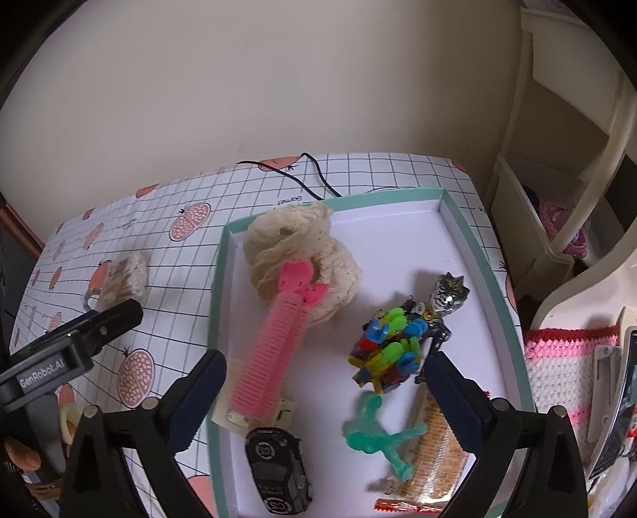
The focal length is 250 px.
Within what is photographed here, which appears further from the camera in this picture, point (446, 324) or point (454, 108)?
point (454, 108)

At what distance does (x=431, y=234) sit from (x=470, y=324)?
95mm

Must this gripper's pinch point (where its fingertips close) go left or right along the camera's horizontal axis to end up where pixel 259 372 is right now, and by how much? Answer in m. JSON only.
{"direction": "left", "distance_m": 0.037}

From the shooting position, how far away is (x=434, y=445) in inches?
4.48

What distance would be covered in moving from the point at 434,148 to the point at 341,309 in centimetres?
31.6

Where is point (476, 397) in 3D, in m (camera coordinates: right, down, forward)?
(0.054, 0.041, 0.066)

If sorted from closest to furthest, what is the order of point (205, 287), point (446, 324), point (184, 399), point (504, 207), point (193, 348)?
point (184, 399) → point (446, 324) → point (193, 348) → point (205, 287) → point (504, 207)

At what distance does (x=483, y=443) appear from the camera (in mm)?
50

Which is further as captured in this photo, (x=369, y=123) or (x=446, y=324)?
(x=369, y=123)

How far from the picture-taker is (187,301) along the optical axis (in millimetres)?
225

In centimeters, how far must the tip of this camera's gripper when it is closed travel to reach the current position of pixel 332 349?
5.3

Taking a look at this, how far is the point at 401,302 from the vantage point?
190 mm

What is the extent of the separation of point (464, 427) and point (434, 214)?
0.22 meters

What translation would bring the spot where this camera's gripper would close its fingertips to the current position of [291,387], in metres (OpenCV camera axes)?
(-0.025, 0.043, 0.040)

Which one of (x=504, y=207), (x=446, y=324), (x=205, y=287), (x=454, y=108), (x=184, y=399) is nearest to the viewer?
(x=184, y=399)

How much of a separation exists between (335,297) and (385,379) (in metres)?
0.07

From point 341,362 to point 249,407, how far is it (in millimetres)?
78

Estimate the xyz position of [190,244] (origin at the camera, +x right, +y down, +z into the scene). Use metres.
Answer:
(-0.162, -0.043, 0.267)

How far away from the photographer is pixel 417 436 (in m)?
0.13

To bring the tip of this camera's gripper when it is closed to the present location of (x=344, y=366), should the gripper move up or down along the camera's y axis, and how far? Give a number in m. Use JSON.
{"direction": "down", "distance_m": 0.027}

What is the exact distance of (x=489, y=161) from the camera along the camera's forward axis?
313 millimetres

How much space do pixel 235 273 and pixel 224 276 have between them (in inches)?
0.66

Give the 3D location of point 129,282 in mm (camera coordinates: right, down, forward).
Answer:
(-222, 3, 218)

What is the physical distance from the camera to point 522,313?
10.05 inches

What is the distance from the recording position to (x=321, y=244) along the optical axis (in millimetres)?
179

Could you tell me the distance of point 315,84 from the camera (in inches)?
10.31

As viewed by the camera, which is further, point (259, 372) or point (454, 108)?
point (454, 108)
